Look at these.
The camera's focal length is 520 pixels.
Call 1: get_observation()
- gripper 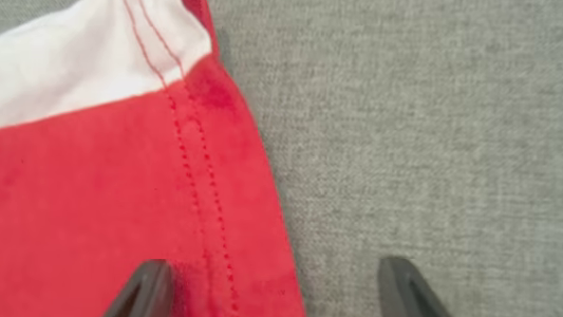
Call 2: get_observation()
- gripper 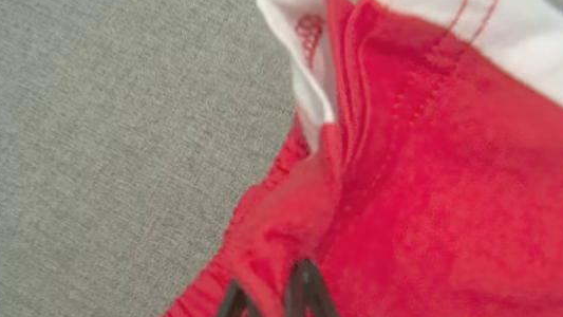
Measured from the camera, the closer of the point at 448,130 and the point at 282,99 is the point at 448,130.
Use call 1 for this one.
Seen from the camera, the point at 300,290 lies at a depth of 0.109 m.
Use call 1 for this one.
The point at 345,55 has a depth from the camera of 0.138 m.
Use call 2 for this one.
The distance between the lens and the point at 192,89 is 0.191 m.
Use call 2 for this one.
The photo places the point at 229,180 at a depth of 0.177 m.
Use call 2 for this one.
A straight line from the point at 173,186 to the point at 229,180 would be 0.020 m long.
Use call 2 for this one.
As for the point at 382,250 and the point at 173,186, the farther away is the point at 173,186.
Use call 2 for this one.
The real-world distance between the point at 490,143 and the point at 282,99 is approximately 0.070 m.
